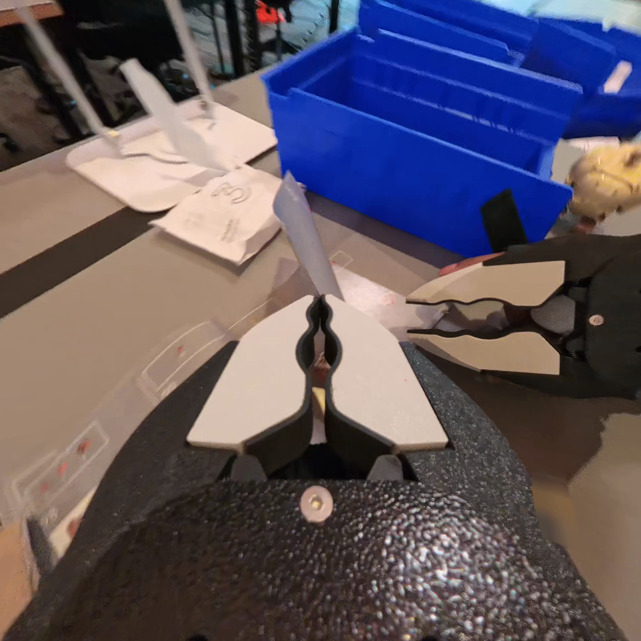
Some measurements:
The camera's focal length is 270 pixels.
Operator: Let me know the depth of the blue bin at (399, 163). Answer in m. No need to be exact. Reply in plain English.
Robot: The camera sees the blue bin at (399, 163) at a depth of 0.25 m.
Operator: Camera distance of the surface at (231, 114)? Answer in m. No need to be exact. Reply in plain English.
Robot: The camera is separated from the surface at (231, 114) by 0.40 m.
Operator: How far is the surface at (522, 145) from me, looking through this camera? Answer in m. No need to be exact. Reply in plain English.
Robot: The depth of the surface at (522, 145) is 0.35 m.
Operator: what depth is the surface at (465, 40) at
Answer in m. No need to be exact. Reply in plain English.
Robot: Relative to the camera, the surface at (465, 40) sits at a depth of 0.43 m.
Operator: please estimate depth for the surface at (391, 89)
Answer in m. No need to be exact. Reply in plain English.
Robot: The range from the camera to the surface at (391, 89) is 0.37 m.
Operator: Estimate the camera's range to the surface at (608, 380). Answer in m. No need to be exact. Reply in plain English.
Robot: The range from the camera to the surface at (608, 380) is 0.15 m.
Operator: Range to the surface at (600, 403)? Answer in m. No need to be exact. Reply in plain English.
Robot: From the lens, the surface at (600, 403) is about 0.23 m away.
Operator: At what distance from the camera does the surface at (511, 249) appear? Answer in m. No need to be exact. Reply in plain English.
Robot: The distance between the lens and the surface at (511, 249) is 0.17 m.
